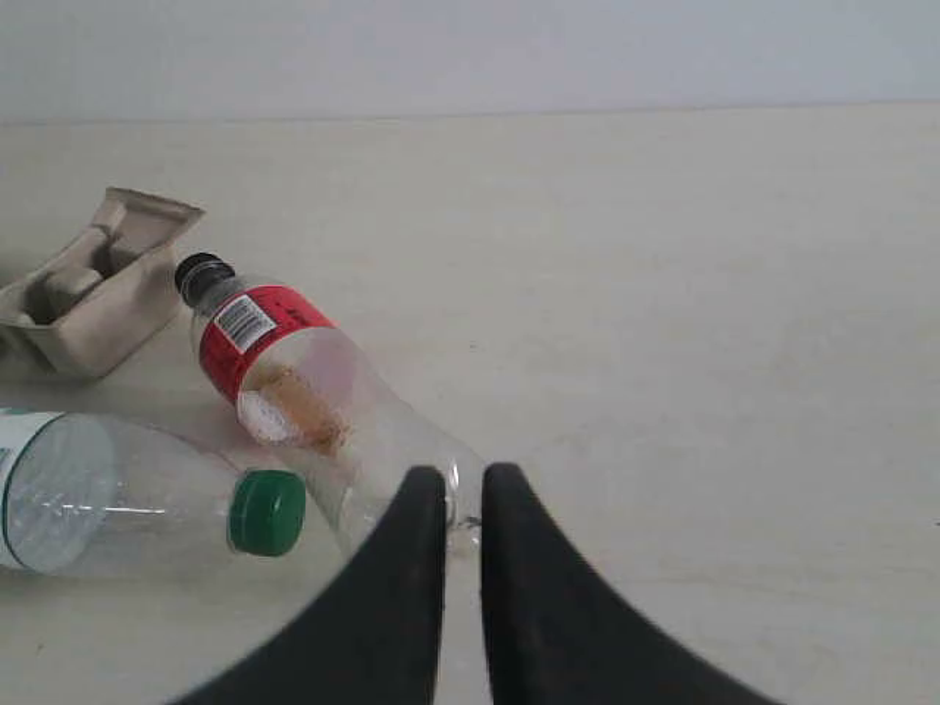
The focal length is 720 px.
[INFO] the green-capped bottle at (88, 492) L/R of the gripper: left
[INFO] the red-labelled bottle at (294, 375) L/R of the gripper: left
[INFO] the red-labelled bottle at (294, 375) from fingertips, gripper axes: left by 7.3 cm, down by 6.1 cm, forward by 19.0 cm
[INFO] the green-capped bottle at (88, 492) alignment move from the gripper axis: left by 14.5 cm, down by 8.9 cm
